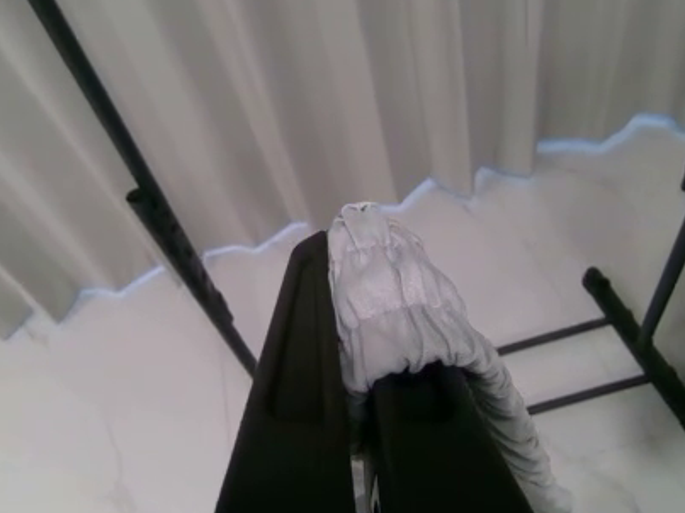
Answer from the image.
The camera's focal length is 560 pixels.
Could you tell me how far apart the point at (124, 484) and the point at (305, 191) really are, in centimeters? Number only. 81.4
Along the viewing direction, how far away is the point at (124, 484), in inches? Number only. 45.5
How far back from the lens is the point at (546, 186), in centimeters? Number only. 149.6
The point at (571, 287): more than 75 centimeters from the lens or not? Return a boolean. True
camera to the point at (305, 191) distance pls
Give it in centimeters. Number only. 141.5
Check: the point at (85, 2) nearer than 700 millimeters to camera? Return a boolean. False
